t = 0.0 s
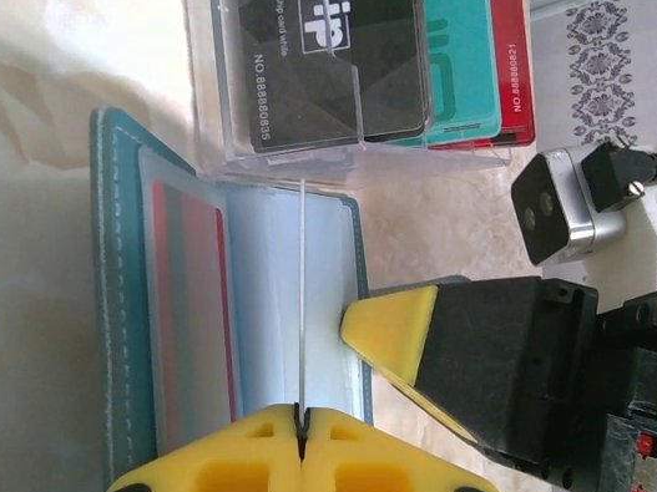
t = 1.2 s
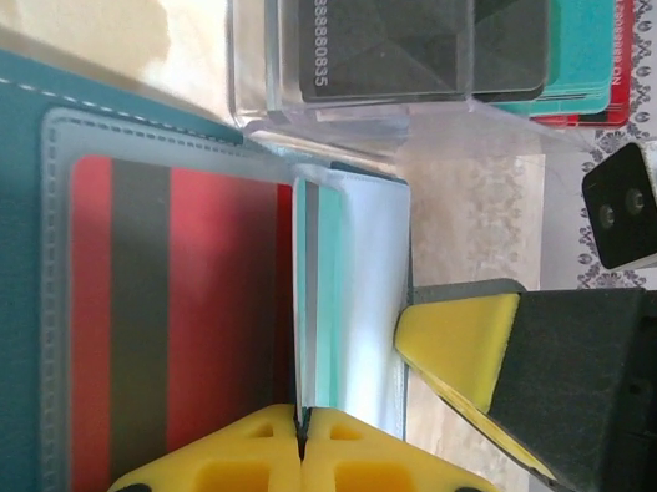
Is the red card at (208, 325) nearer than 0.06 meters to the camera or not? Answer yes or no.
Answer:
no
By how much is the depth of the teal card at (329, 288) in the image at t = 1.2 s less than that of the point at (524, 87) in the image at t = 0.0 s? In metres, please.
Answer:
0.082 meters
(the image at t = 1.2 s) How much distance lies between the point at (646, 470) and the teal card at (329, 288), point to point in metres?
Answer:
~0.101 meters
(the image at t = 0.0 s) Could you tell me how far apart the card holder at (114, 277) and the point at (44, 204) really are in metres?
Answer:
~0.039 meters
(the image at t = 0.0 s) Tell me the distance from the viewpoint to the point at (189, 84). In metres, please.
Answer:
~0.146 meters
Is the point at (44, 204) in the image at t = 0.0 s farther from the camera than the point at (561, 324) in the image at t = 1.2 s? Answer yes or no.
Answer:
no
